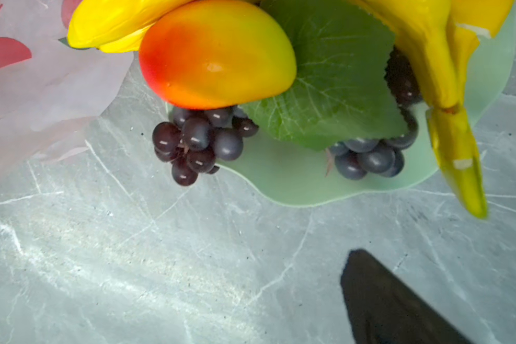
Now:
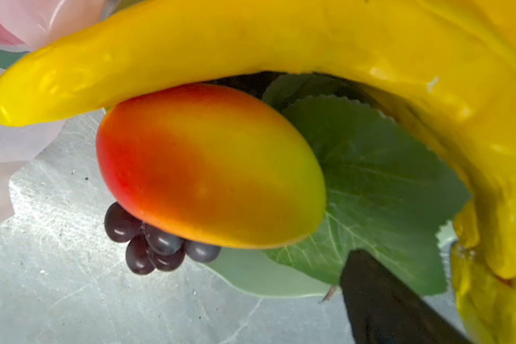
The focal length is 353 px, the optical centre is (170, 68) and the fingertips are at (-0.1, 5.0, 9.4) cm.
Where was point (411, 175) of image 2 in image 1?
[353, 32]
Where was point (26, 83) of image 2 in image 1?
[89, 7]
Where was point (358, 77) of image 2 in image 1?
out of view
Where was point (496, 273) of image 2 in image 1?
[440, 106]
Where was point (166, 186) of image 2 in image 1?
[183, 68]
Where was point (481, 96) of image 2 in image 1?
out of view
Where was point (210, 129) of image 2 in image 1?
[205, 16]
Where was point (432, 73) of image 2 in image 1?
out of view
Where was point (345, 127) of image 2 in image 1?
[304, 8]
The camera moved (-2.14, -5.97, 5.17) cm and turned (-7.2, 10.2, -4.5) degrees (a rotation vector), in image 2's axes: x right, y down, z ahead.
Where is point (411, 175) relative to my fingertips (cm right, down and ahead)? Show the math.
Match in image 1: (353, 32)
Lens distortion: small
Without the rotation = (353, 32) rotated by (7.2, -10.2, 4.5) degrees = (285, 2)
Shift in y = 2 - 175 = -173 px
Pixels from centre = 2 - 68 = -66 px
Depth = (focal length * move down - pixels from centre * move ahead) / shift = (353 * (-5.97) - (-66) * 5.17) / (-173) = (-2107.41 - (-341.22)) / (-173) = -1766.19 / (-173) = 10.2 cm
Right of the camera ≈ 7.0 cm
Down from the camera ≈ 2.9 cm
From the fingertips = (right, down, depth) - fingertips = (7.0, 2.9, 10.2) - (-0.1, 5.0, 9.4) = (7.1, -2.1, 0.8) cm
Between the fingers? no
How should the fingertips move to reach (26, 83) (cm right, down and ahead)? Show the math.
Match in image 1: (89, 7)
Lens distortion: small
Without the rotation = (89, 7) rotated by (7.2, -10.2, 4.5) degrees = (23, -55)
Shift in y = -55 - 83 = -138 px
Pixels from centre = -55 - 68 = -123 px
Depth = (focal length * move down - pixels from centre * move ahead) / shift = (353 * (-5.97) - (-123) * 5.17) / (-138) = (-2107.41 - (-635.91)) / (-138) = -1471.5 / (-138) = 10.7 cm
Right of the camera = (x - centre x) * depth / focal length = (26 - 170) * 10.7 / 353 = -4.4 cm
Down from the camera = (y - centre y) * depth / focal length = (83 - 68) * 10.7 / 353 = 0.5 cm
From the fingertips = (right, down, depth) - fingertips = (-4.4, 0.5, 10.7) - (-0.1, 5.0, 9.4) = (-4.3, -4.5, 1.3) cm
Between the fingers? no
